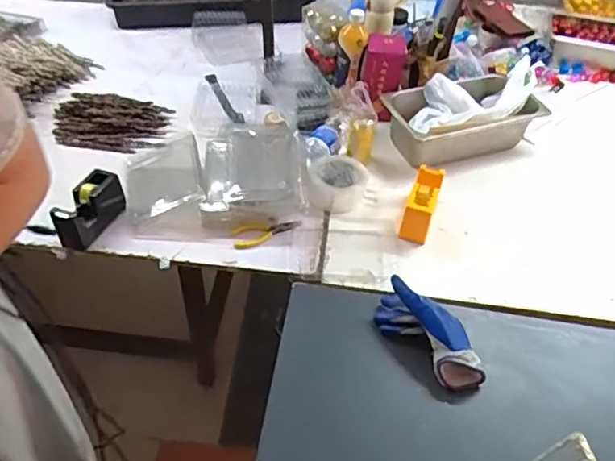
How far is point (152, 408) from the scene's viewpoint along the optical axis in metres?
1.493

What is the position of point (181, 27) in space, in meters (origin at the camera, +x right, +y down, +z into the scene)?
(-0.336, -0.541, 1.516)

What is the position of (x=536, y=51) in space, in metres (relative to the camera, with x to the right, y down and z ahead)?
(0.585, -0.458, 1.450)

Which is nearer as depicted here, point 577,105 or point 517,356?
point 517,356

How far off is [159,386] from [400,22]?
110.8cm

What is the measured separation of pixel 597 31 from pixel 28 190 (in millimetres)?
1484

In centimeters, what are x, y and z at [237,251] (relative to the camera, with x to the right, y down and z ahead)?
(-12.0, 3.7, 97.1)

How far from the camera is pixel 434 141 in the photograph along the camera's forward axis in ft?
3.618

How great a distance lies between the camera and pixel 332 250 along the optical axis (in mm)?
992

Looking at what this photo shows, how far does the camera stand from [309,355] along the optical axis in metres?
0.853

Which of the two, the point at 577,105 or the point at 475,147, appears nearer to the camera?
the point at 475,147

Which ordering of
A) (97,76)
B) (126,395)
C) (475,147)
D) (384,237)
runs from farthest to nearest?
(126,395) → (97,76) → (475,147) → (384,237)

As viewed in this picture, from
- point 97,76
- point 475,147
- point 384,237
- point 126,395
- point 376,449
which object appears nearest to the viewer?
point 376,449

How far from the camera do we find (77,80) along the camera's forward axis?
4.254ft

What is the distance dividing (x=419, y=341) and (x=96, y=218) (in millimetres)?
564

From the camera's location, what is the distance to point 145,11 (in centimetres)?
148.5

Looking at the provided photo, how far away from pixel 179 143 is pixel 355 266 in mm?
428

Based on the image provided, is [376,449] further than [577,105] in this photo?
No

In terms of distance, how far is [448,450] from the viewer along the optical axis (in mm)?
776

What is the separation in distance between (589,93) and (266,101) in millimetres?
803

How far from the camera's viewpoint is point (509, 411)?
2.629 feet

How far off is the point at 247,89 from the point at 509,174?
612 millimetres

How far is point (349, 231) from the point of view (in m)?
1.024
